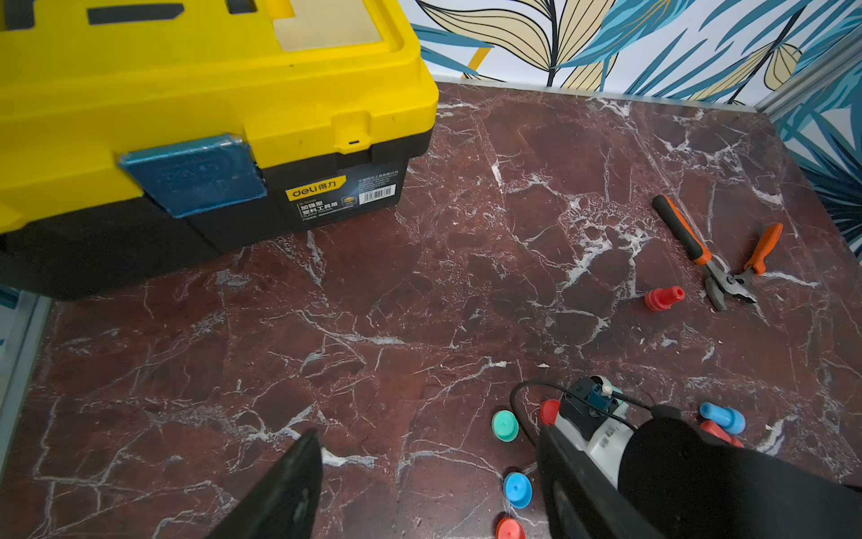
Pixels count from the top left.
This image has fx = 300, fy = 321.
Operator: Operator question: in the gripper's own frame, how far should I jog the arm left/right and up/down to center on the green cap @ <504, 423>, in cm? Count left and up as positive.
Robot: -7.6, -18.4
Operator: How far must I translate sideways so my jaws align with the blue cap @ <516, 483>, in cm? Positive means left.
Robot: -8.3
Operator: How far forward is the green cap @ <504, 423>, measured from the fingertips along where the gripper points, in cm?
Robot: 14.6
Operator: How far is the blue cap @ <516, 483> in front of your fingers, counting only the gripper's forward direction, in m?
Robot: 0.110
